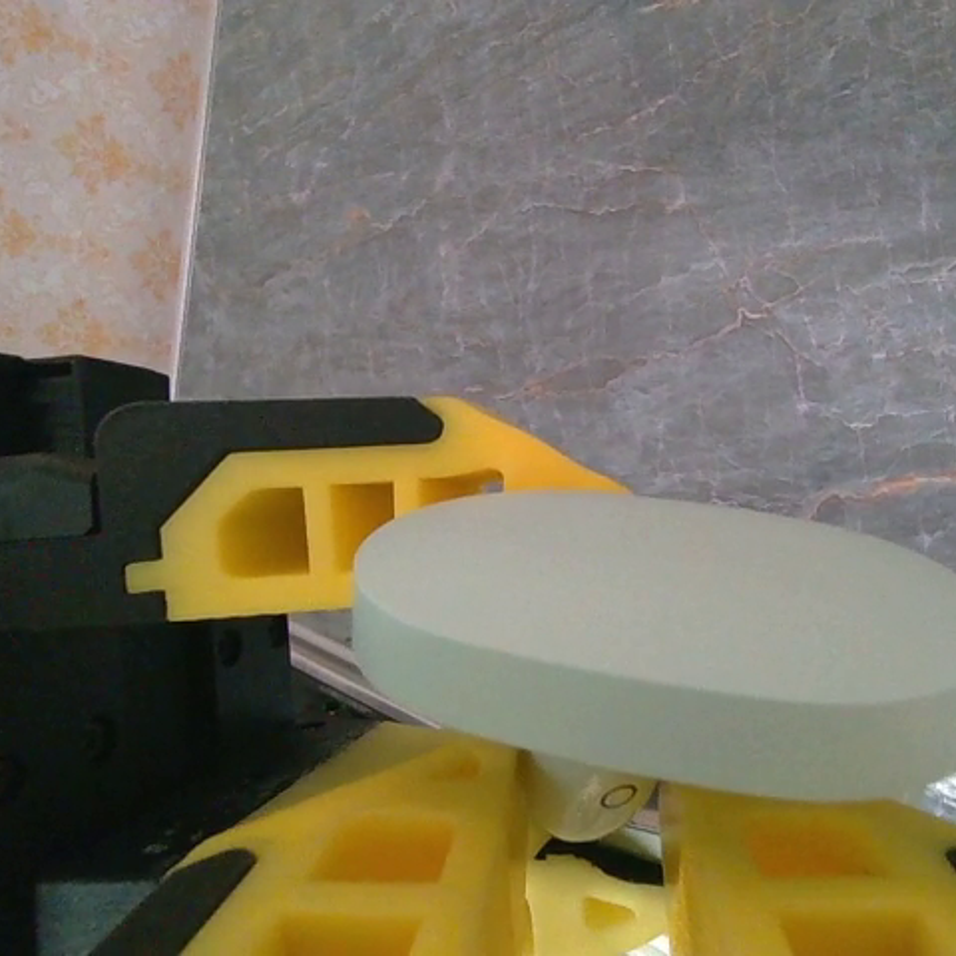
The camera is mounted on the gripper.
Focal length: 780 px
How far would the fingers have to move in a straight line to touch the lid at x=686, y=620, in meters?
0.039 m.
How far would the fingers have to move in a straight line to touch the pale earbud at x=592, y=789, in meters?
0.005 m.
